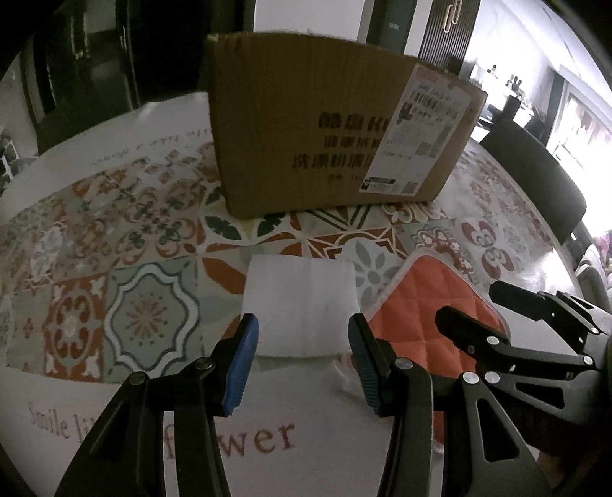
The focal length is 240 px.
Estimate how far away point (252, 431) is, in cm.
11.6
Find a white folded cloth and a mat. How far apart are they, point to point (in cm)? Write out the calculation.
White folded cloth: pixel (301, 301), depth ≈ 16.7 cm
Mat: pixel (426, 307), depth ≈ 17.1 cm
Gap in the image plane ≈ 10.2 cm
Depth gap = 17.1 - 16.7 = 0.4 cm
Distance = sqrt(gap in the image plane^2 + depth gap^2) = sqrt(10.2^2 + 0.4^2) = 10.2 cm
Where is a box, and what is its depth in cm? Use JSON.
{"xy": [328, 126], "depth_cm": 14.2}
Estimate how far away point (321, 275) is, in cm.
18.1
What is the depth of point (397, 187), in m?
0.212
